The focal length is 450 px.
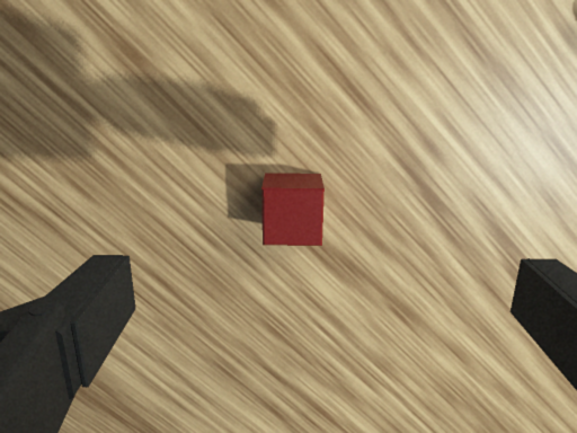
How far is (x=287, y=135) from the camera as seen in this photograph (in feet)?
0.744

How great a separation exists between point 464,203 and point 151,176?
165 mm

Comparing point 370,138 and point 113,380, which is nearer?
point 370,138

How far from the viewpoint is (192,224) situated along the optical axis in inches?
9.60

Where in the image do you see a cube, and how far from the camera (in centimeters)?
(292, 209), 21.0 centimeters

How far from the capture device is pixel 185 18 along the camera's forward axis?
0.208 metres

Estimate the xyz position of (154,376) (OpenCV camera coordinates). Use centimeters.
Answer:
(-8.3, 9.9, 27.9)

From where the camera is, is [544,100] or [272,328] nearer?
[544,100]

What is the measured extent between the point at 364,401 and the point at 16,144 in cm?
24.8

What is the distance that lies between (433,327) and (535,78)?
0.474 feet

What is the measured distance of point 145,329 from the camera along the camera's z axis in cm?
26.7

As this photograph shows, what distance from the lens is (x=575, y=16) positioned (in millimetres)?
207

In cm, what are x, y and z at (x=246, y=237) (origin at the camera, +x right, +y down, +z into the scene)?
(-2.3, 1.1, 24.6)

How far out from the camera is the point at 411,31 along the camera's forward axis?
0.687 ft

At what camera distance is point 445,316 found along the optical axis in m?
0.262

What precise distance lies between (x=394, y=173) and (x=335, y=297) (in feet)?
0.258

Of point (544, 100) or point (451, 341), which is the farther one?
point (451, 341)

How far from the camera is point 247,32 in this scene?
0.210 meters
